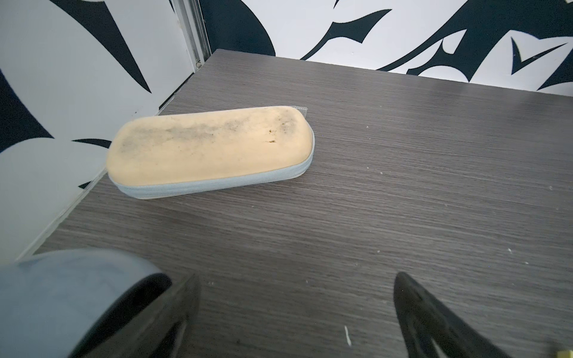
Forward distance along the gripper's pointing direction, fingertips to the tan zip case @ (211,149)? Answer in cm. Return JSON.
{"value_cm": 9.8}
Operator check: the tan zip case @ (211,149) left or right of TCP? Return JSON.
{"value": "left"}
